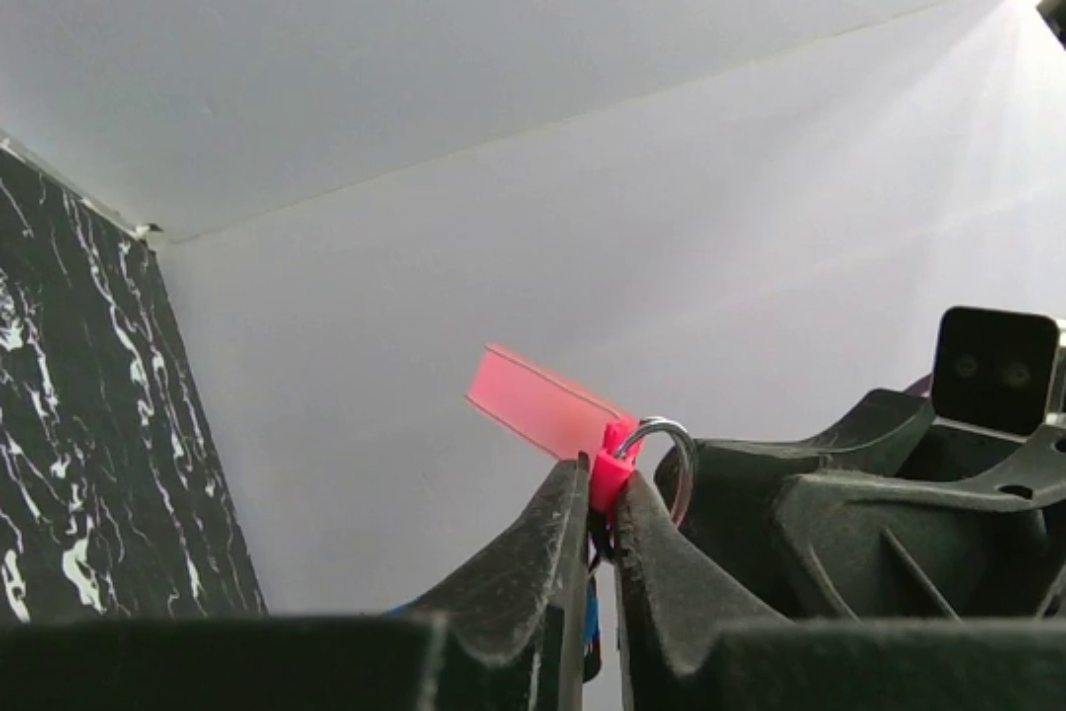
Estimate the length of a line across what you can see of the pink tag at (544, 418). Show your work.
Real size: about 1.5 cm
Opposite edges: (531, 443), (564, 380)
Size in pixels = sqrt((564 - 531)^2 + (443 - 380)^2) = 71 px
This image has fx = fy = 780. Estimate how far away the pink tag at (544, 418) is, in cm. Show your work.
Depth = focal length * real size / size in pixels = 780 * 1.5 / 71 = 16.5 cm
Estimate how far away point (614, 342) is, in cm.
75.5
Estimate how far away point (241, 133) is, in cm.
64.1
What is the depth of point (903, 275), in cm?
78.1
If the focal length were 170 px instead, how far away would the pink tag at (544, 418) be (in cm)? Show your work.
Depth = focal length * real size / size in pixels = 170 * 1.5 / 71 = 3.6 cm
